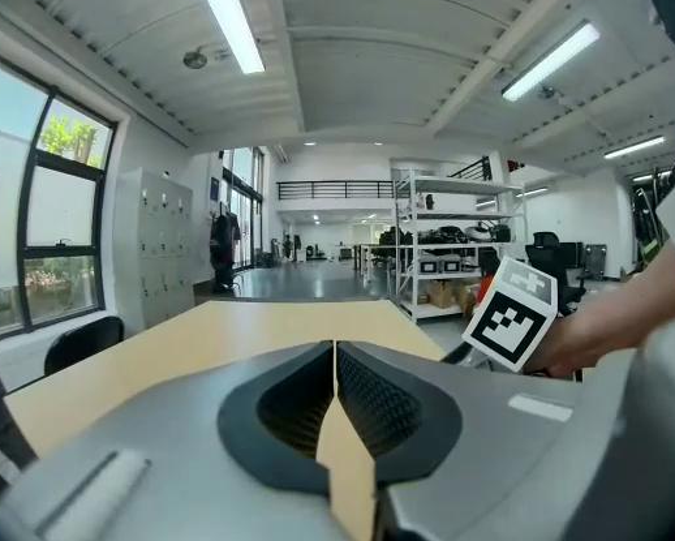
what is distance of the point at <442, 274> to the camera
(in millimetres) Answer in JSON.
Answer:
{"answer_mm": 2225}
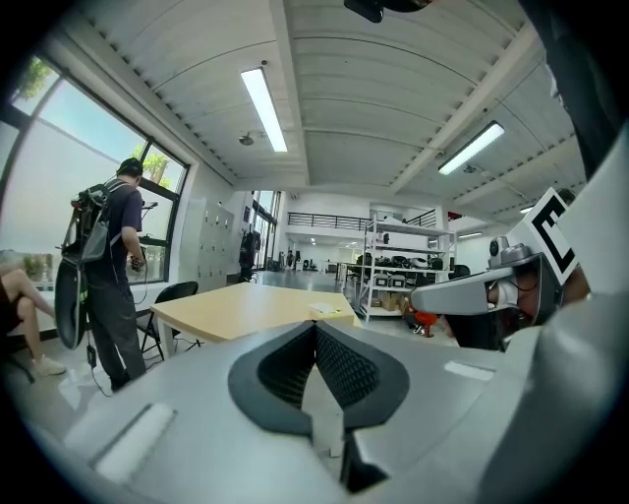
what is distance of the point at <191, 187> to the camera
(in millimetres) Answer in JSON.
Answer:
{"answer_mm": 1908}
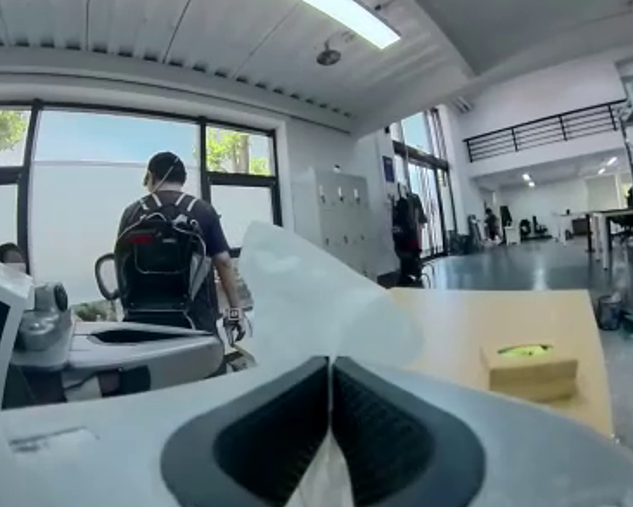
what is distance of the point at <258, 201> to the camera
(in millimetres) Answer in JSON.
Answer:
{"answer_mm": 2838}
